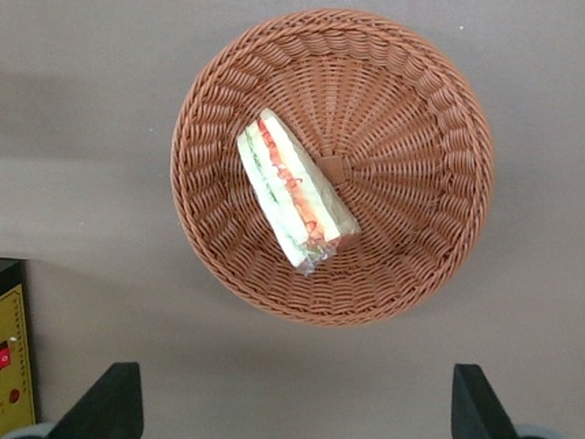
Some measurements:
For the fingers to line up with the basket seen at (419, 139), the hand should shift 9.0 cm right.
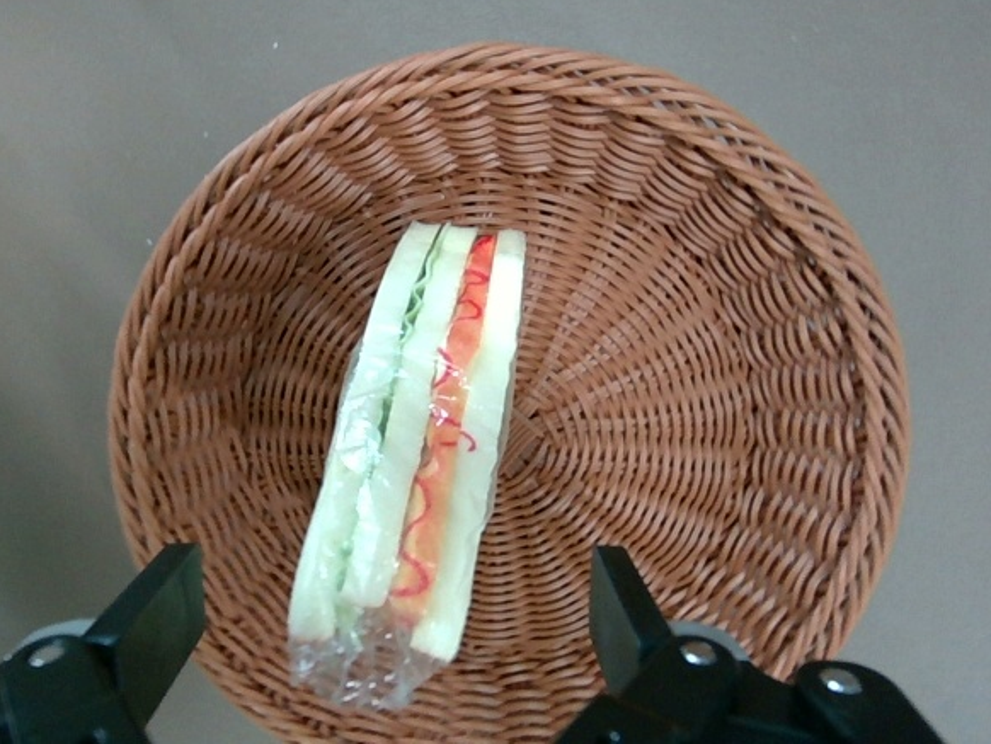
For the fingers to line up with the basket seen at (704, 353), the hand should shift 11.8 cm right.
